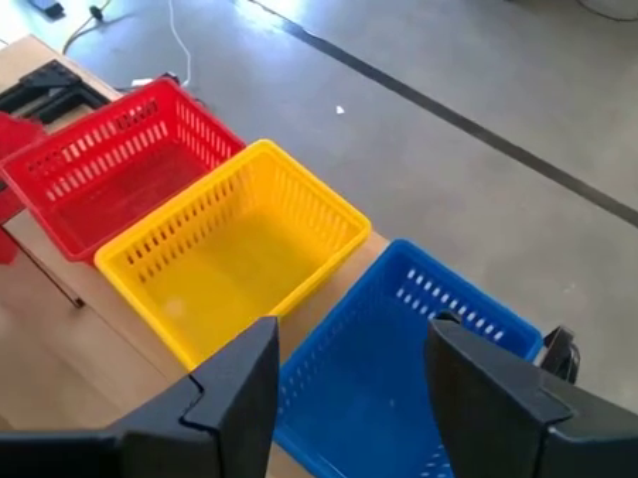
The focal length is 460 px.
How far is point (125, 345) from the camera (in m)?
0.479
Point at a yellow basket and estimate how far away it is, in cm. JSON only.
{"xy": [225, 256], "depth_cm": 36.1}
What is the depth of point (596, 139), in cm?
197.6
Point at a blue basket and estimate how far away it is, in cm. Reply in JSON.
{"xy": [357, 430], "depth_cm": 31.4}
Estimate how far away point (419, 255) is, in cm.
31.3
